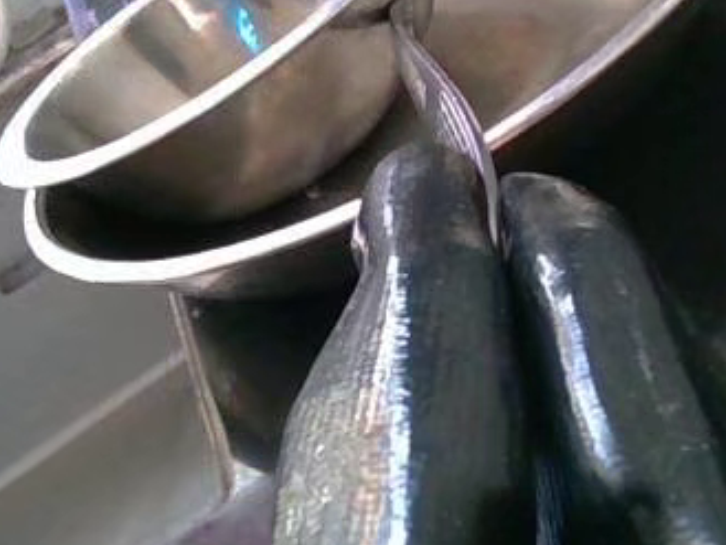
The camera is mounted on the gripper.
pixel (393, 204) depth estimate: 3 inches
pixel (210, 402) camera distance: 7 inches
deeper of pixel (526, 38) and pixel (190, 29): pixel (190, 29)
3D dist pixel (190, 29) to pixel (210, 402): 5 inches
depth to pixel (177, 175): 8 inches
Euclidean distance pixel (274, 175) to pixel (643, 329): 6 inches
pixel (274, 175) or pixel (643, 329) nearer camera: pixel (643, 329)
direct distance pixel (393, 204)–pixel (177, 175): 5 inches
